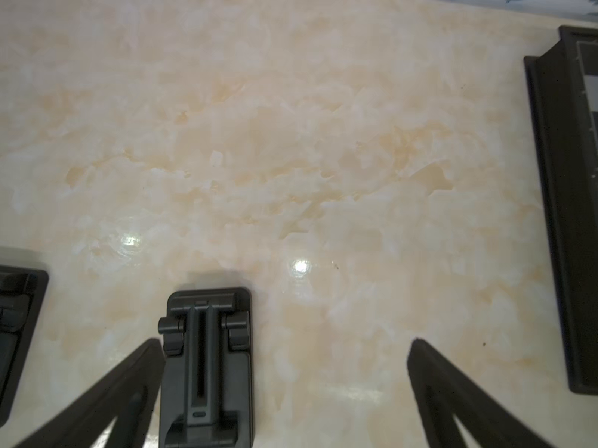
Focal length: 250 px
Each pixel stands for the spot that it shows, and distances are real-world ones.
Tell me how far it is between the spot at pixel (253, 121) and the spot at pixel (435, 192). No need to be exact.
8 in
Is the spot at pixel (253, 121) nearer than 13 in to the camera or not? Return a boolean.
True
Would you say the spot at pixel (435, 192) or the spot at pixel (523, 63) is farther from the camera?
The spot at pixel (523, 63)
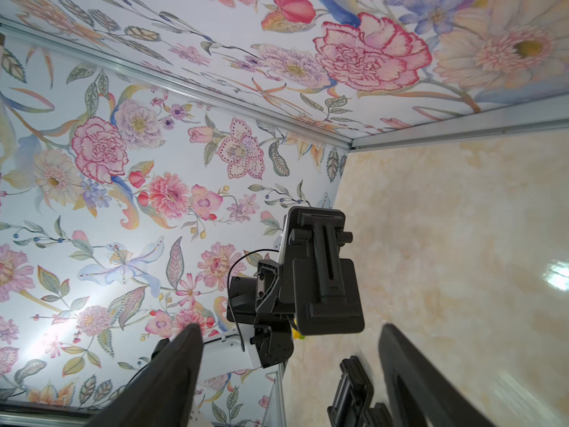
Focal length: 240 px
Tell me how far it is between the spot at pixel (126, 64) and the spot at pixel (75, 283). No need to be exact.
24 in
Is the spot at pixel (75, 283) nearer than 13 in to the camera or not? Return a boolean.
False
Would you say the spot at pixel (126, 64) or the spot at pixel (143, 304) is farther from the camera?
The spot at pixel (143, 304)
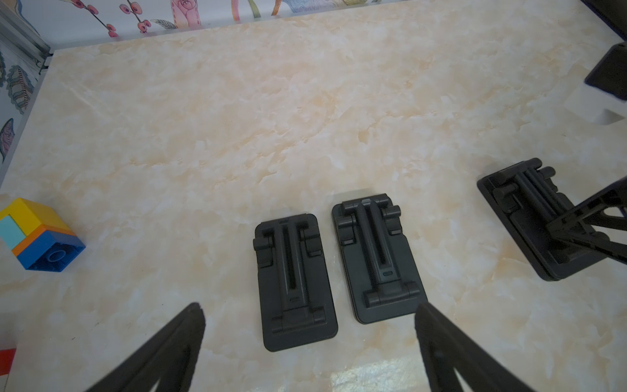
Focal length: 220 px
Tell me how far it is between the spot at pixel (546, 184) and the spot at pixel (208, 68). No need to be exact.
18 in
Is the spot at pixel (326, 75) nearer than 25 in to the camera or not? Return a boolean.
True
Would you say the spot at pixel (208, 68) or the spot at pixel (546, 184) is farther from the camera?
The spot at pixel (208, 68)
